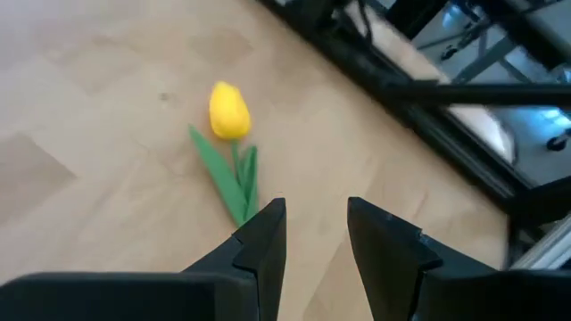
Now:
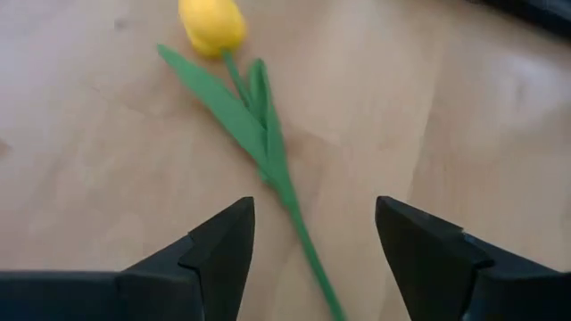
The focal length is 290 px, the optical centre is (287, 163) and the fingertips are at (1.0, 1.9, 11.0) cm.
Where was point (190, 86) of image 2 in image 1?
[204, 159]
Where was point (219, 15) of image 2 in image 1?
[237, 119]
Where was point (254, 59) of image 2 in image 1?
[251, 147]
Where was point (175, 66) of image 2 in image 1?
[197, 142]
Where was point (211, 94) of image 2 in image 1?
[216, 168]
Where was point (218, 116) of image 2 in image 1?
[219, 188]
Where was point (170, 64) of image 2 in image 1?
[194, 140]
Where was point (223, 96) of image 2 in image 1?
[224, 172]
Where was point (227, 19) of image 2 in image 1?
[241, 122]
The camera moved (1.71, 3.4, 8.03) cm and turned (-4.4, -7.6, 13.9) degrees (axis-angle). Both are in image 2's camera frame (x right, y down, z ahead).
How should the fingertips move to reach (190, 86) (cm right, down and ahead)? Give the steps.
Same point in image 1: (204, 159)
Lens distortion: small
Corrected for the turn = (204, 159) rotated by (4.4, 7.6, -13.9) degrees = (243, 152)
Disparity in y = 152 - 86 = 66 px
Pixels from centre = 152 - 163 = -11 px
Depth = (focal length * move down - pixels from centre * move ahead) / disparity = (290 * 3.4 - (-11) * 8.03) / 66 = (986 - (-88.33)) / 66 = 1074.33 / 66 = 16.3 cm
Right of the camera = (x - centre x) * depth / focal length = (190 - 287) * 16.3 / 290 = -5.5 cm
Down from the camera = (y - centre y) * depth / focal length = (86 - 163) * 16.3 / 290 = -4.3 cm
Offset = (right, down, depth) - fingertips = (-5.5, -4.3, 16.3) - (1.0, 1.9, 11.0) = (-6.5, -6.2, 5.3) cm
Between the fingers? no
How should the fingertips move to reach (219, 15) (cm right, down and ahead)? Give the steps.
Same point in image 1: (237, 119)
Lens distortion: small
Corrected for the turn = (237, 119) rotated by (4.4, 7.6, -13.9) degrees = (263, 106)
Disparity in y = 106 - 15 = 91 px
Pixels from centre = 106 - 163 = -57 px
Depth = (focal length * move down - pixels from centre * move ahead) / disparity = (290 * 3.4 - (-57) * 8.03) / 91 = (986 - (-457.71)) / 91 = 1443.71 / 91 = 15.9 cm
Right of the camera = (x - centre x) * depth / focal length = (219 - 287) * 15.9 / 290 = -3.7 cm
Down from the camera = (y - centre y) * depth / focal length = (15 - 163) * 15.9 / 290 = -8.1 cm
Offset = (right, down, depth) - fingertips = (-3.7, -8.1, 15.9) - (1.0, 1.9, 11.0) = (-4.7, -10.0, 4.9) cm
Between the fingers? no
